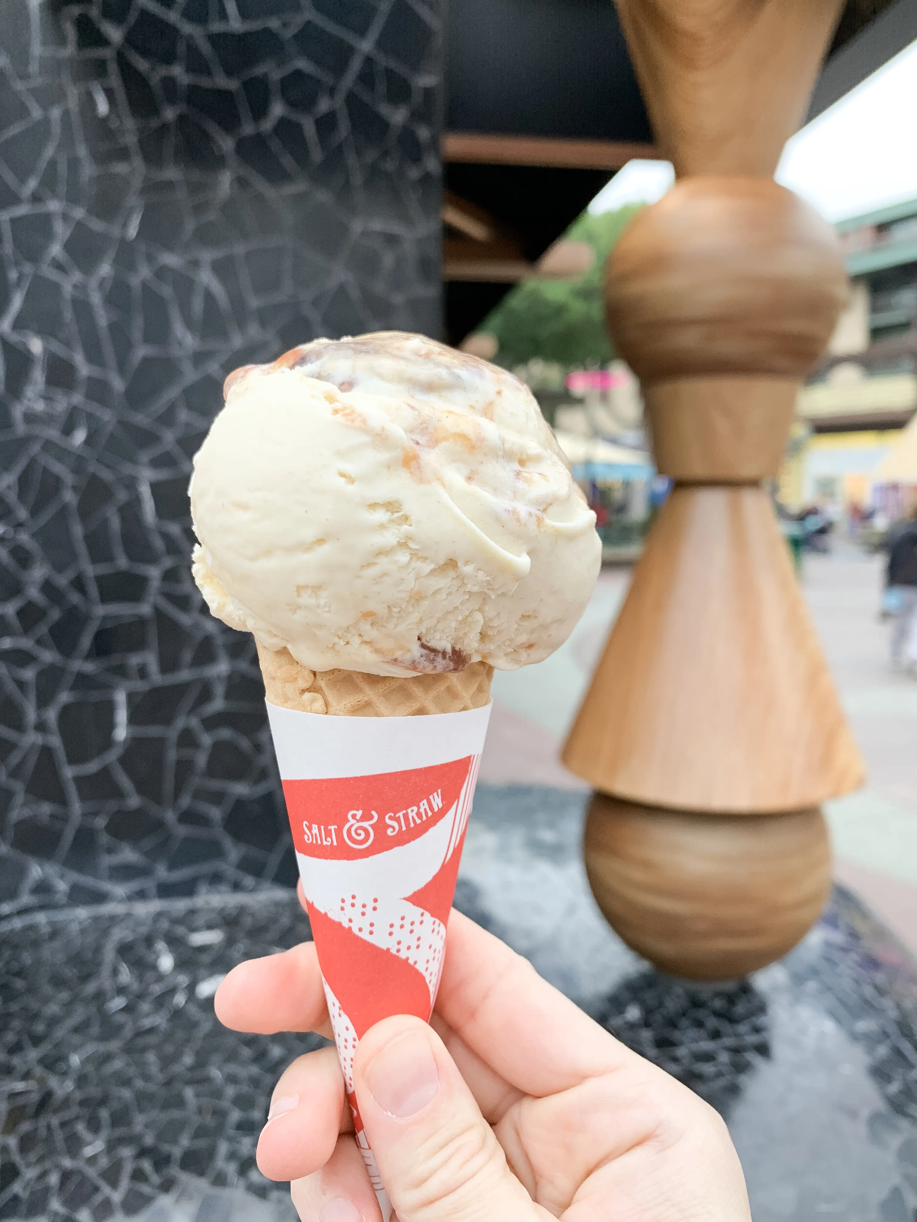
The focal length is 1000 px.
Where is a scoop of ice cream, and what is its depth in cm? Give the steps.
Location: (389, 511)
Edge pixels: (195, 460), (598, 566)
Size in pixels = √((598 - 195)² + (566 - 460)²) = 417 px
True size ≈ 8.1 cm
Depth = focal length × true size / size in pixels = 1000 × 8.1 / 417 = 19.4 cm
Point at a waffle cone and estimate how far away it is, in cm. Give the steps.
Location: (371, 689)
Edge pixels: (265, 684), (488, 697)
Size in pixels = √((488 - 265)² + (697 - 684)²) = 223 px
True size ≈ 4.7 cm
Depth = focal length × true size / size in pixels = 1000 × 4.7 / 223 = 21.1 cm
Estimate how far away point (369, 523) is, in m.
0.186
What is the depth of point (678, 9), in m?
0.309
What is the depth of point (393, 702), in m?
0.209
